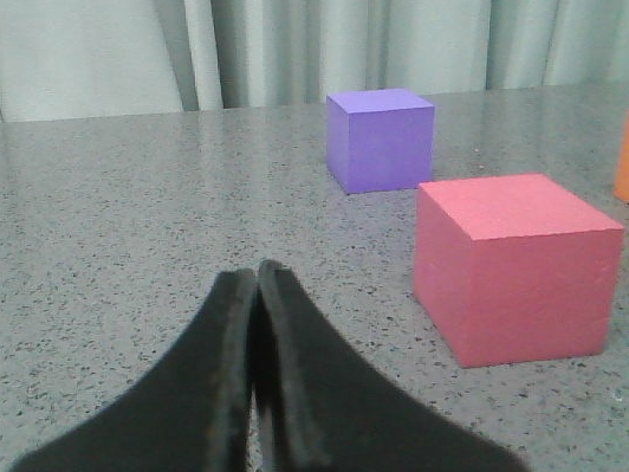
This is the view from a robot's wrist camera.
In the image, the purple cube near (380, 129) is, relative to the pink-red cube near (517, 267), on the left.
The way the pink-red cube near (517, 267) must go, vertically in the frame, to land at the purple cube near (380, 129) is up.
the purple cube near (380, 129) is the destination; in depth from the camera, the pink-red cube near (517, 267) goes farther
